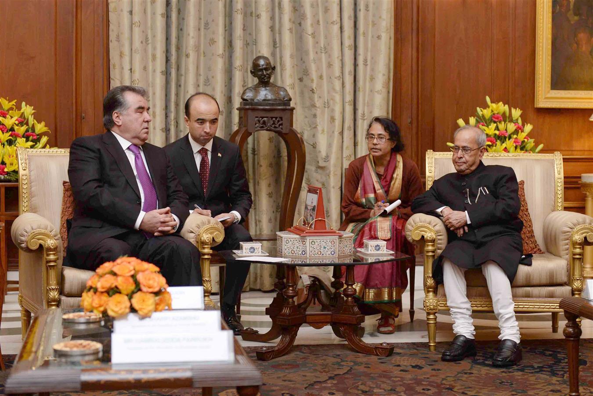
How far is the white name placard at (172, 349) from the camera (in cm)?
215.4
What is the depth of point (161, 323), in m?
2.21
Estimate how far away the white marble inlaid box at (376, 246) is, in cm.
401.6
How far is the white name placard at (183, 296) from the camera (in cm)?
274.2
